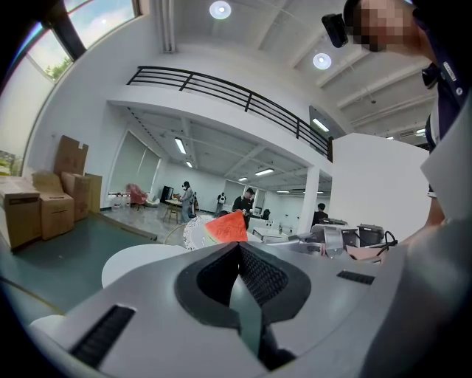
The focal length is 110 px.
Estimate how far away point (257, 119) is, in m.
1.99
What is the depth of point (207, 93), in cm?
189.8
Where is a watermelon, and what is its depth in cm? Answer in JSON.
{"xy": [226, 229], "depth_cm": 16.9}
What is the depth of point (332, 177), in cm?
274.4
